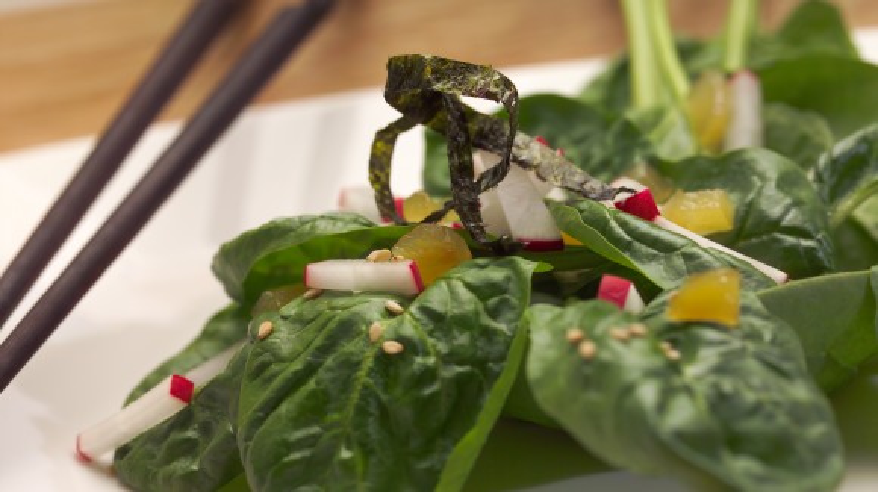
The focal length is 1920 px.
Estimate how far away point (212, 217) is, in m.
0.445
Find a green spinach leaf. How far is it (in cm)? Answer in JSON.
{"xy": [645, 246], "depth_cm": 33.1}
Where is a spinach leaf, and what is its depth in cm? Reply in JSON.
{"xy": [560, 130], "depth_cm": 42.5}
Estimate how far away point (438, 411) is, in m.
0.311
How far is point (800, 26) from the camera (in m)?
0.486
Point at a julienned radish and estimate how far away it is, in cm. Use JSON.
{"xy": [654, 215], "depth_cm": 34.3}
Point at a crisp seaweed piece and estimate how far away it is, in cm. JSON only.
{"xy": [463, 133], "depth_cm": 33.5}
